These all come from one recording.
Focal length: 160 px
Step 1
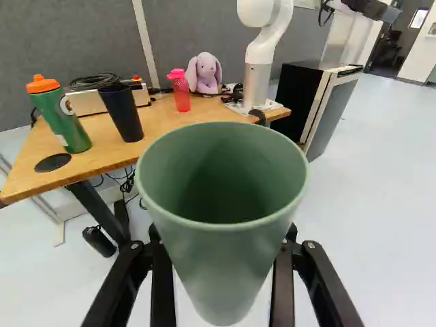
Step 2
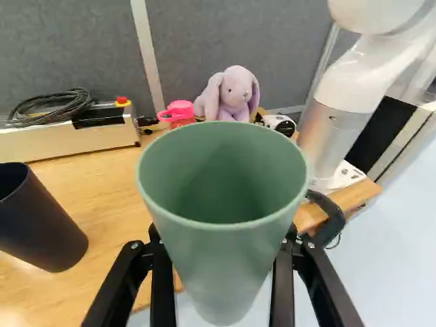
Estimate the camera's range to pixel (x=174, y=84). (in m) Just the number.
0.62
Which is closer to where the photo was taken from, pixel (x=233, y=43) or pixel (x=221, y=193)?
pixel (x=221, y=193)
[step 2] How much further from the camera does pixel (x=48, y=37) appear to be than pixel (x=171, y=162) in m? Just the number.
0.31
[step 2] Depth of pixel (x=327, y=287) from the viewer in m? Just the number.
0.09
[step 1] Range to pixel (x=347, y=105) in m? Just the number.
2.73
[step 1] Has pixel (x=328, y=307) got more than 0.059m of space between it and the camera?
Yes
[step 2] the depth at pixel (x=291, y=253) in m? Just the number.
0.12
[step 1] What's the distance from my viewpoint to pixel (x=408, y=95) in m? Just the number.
3.35
